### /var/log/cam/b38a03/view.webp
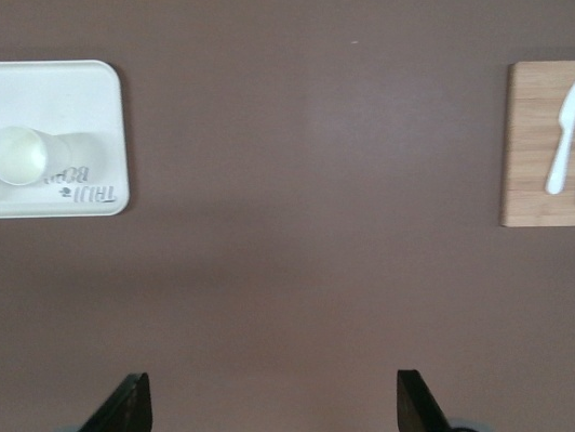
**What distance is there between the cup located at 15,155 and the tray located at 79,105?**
11.1 cm

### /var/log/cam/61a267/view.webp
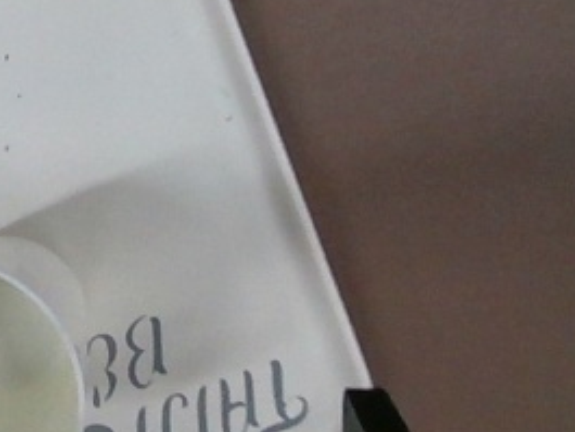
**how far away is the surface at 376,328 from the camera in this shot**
30.8 cm

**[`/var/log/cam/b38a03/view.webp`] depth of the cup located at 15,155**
56.8 cm

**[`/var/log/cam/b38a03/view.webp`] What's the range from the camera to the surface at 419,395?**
12.4 cm

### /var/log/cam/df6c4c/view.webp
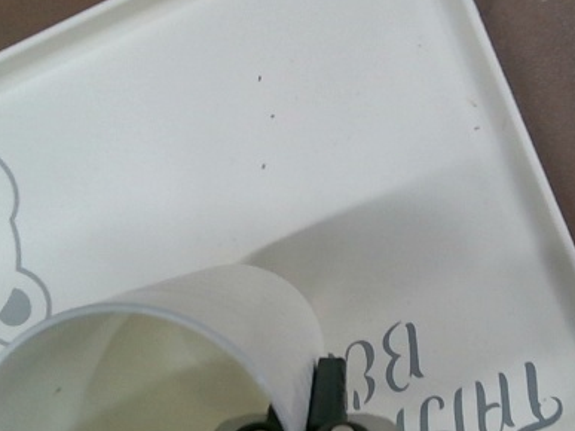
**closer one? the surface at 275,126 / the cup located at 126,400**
The cup located at 126,400

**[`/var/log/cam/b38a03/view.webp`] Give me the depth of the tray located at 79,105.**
61.5 cm

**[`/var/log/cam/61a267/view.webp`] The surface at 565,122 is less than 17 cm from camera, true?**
No

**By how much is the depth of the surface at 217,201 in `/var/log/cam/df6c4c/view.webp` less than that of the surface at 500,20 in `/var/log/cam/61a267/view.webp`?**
7.7 cm

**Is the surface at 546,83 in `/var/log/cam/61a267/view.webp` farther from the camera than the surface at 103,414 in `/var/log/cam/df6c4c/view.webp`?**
Yes

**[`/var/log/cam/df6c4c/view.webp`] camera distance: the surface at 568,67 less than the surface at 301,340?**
No

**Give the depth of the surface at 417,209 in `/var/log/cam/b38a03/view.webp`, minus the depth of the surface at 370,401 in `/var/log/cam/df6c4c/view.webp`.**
41.3 cm

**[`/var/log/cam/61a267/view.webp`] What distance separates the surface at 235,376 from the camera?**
30.3 cm

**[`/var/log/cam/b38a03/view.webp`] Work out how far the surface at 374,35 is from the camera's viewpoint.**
59.4 cm

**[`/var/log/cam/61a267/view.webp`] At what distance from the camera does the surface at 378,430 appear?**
14.1 cm

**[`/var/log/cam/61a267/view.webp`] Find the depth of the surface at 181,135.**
28.8 cm

